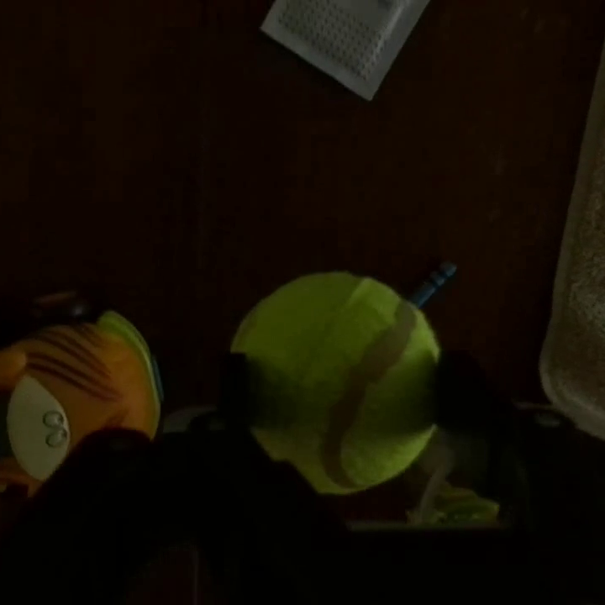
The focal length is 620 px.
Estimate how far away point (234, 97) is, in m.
0.30
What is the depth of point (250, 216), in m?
0.32
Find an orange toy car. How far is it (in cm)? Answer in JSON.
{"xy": [28, 403], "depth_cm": 26.6}
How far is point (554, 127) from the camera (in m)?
0.32
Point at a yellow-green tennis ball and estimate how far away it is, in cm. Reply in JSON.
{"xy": [314, 331], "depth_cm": 16.4}
